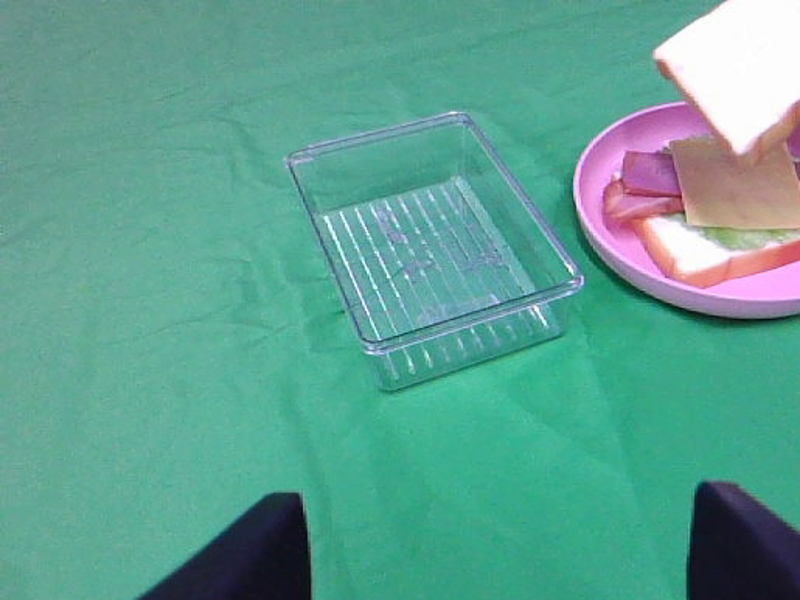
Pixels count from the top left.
The distance from the camera to the yellow cheese square comes out to 514 millimeters.
The side offset from the fingertips to the yellow cheese square works out to 161 millimeters right.
